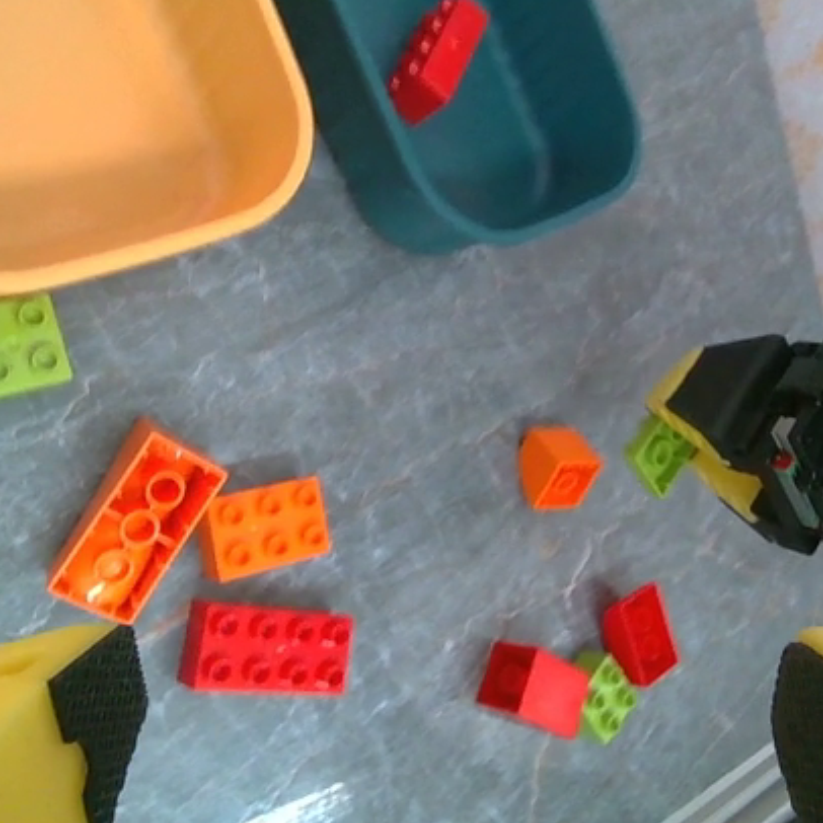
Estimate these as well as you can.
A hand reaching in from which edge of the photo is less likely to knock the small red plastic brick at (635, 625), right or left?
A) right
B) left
B)

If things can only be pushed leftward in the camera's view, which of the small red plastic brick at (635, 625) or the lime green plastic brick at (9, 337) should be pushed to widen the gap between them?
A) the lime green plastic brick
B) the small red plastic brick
A)

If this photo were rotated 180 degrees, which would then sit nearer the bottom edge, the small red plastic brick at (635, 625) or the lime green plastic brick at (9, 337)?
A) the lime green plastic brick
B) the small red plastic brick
A)

